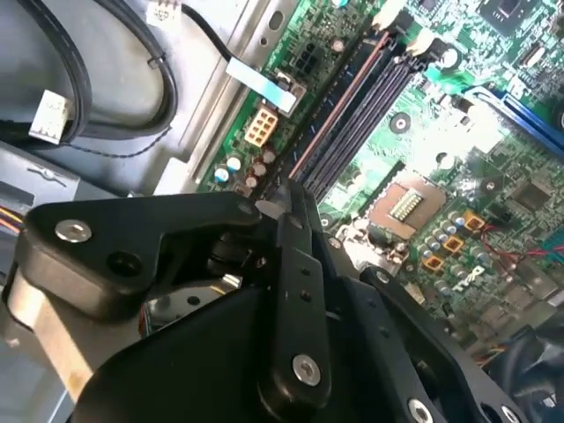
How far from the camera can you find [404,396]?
0.065 m

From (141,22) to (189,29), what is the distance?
24mm

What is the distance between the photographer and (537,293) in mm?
234

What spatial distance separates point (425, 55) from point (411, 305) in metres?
0.118

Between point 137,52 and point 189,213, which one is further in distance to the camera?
point 137,52

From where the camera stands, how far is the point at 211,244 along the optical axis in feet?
0.333

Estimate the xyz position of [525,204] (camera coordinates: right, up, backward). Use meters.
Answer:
(0.156, 0.004, -0.221)

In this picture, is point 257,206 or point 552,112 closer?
point 257,206

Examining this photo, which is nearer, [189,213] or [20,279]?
[20,279]

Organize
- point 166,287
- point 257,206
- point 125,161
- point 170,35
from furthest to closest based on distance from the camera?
point 125,161 → point 170,35 → point 257,206 → point 166,287

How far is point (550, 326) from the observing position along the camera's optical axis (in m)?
0.203

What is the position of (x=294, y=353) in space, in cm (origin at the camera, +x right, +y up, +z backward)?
(0.2, -2.6, -6.4)

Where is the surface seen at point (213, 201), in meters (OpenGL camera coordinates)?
(-0.021, 0.003, -0.106)

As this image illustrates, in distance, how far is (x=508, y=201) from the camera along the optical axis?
22.1 centimetres

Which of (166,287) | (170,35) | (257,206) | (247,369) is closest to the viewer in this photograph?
(247,369)

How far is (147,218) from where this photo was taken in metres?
0.084

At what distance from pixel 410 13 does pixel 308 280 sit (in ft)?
0.487

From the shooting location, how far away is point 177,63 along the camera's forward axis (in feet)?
0.616

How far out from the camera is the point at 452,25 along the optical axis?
0.558ft

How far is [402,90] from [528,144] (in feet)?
0.293

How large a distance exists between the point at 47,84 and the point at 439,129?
0.220m

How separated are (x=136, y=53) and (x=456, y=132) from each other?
0.599 feet

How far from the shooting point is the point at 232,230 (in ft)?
0.337
